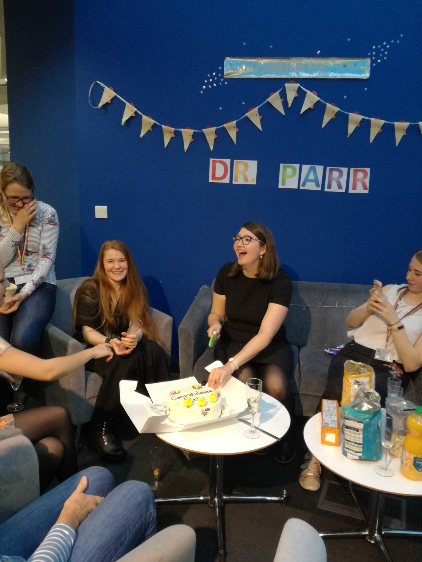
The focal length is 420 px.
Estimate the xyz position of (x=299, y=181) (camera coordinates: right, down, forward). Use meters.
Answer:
(0.67, -0.75, 3.18)

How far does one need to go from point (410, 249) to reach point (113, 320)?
7.15 feet

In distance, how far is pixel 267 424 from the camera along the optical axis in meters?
1.76

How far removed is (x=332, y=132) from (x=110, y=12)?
1.94m

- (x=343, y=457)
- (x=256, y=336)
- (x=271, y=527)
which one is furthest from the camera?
(x=256, y=336)

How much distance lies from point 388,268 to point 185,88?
206cm

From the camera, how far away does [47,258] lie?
2803 millimetres

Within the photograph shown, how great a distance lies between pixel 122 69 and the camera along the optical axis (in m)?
3.32

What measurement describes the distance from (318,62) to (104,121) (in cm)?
170

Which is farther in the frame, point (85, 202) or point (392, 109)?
point (85, 202)

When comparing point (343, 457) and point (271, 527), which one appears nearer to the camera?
point (343, 457)

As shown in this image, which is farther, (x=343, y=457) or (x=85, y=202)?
(x=85, y=202)

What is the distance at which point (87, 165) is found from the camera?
3.51 metres

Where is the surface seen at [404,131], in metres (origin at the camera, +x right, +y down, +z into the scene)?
(1.36, -1.05, 2.96)

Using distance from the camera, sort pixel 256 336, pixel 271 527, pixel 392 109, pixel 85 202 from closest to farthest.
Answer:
pixel 271 527 < pixel 256 336 < pixel 392 109 < pixel 85 202

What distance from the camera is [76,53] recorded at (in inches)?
133

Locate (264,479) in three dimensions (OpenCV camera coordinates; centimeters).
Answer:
(29, 106, 226)

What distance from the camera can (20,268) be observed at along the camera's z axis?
276cm

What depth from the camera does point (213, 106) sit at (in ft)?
10.6

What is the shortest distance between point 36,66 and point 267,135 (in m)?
1.97

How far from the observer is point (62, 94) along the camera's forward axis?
135 inches

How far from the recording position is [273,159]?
3.19 meters

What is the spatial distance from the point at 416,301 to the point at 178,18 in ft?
8.63
